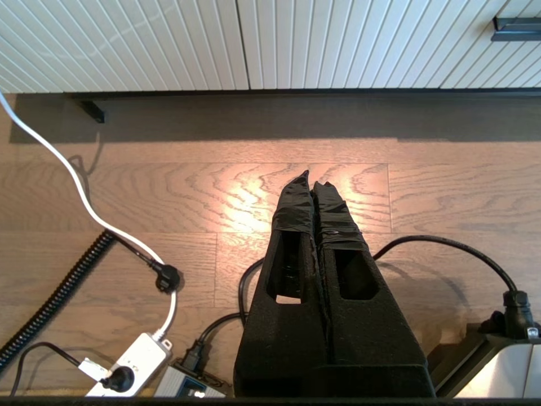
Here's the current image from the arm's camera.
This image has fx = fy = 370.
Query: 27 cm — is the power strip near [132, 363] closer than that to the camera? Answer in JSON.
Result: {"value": false}
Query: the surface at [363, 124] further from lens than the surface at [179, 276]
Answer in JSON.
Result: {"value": true}
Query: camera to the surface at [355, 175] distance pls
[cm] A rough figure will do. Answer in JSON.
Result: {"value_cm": 68}
